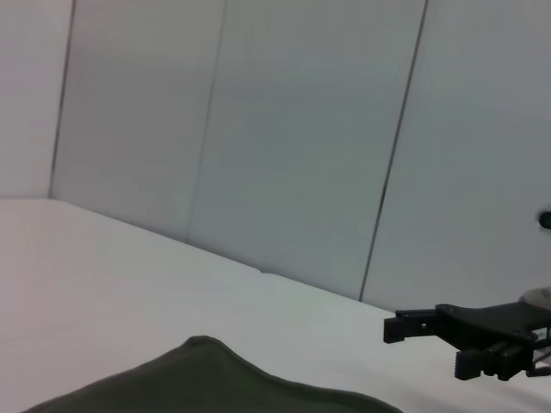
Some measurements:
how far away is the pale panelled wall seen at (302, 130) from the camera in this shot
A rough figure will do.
Estimated at 93 centimeters.
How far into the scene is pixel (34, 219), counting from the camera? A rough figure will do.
About 98 centimeters from the camera.
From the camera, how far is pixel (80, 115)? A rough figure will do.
115 centimeters from the camera.
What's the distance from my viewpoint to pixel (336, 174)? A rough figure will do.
Roughly 90 centimeters.
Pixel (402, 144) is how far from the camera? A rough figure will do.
It's about 85 centimeters away.
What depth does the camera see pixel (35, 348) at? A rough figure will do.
About 50 centimeters.
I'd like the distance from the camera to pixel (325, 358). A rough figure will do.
I'd say 62 centimeters.
